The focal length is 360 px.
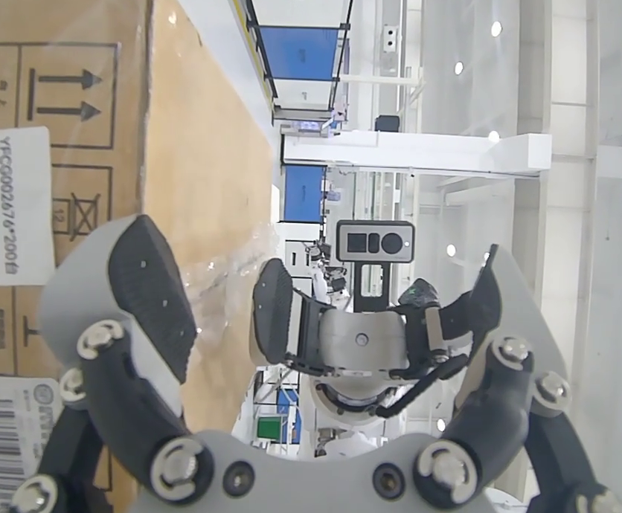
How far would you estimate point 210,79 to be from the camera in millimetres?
159

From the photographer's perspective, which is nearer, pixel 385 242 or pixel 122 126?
pixel 122 126

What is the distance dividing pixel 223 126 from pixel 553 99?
25.170 feet

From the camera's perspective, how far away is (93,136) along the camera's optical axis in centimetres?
10.5

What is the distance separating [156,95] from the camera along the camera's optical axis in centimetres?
10.6

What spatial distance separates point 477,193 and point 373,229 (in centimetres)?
776.3

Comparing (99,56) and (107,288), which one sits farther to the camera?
(99,56)

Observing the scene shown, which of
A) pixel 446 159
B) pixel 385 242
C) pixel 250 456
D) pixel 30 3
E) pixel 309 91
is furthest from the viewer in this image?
pixel 446 159

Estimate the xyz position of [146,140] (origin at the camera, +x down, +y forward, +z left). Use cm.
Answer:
(-3.5, 10.6, 5.1)

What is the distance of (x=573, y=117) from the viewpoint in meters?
5.978

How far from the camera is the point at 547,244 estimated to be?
627.5cm

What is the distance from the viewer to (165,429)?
6.7 centimetres

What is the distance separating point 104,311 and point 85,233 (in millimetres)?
45

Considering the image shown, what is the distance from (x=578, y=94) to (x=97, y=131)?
26.349 ft

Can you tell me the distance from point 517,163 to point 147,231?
7.653m

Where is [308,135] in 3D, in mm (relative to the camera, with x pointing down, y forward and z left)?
(-2304, 6636, 41)

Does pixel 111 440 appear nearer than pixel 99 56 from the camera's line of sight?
Yes

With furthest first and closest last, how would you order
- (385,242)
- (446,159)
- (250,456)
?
(446,159), (385,242), (250,456)

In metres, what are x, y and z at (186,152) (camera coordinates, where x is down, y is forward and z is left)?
(-0.041, 0.137, 0.049)

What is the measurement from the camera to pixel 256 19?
355.7 cm

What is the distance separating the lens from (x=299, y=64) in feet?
14.721

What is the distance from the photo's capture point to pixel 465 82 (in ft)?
22.657

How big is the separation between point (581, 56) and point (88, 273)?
8.216 meters
